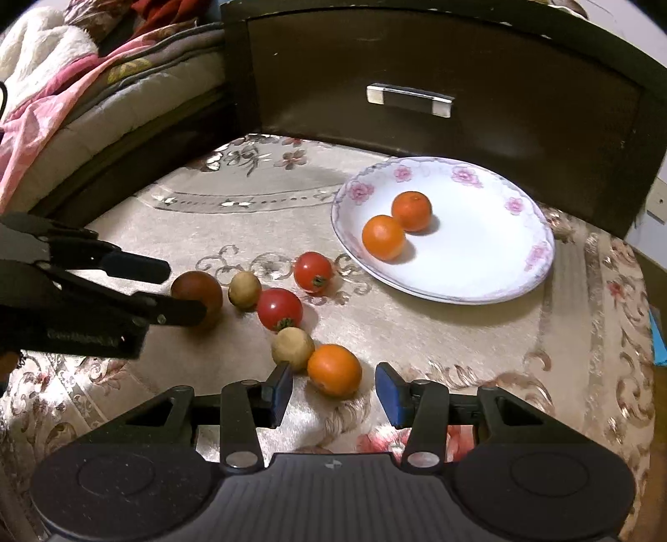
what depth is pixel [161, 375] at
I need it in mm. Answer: About 188 millimeters
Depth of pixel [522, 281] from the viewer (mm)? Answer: About 183 millimeters
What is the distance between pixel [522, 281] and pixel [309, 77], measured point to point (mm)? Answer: About 320 millimeters
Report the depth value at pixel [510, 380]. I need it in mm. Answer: About 168 millimeters
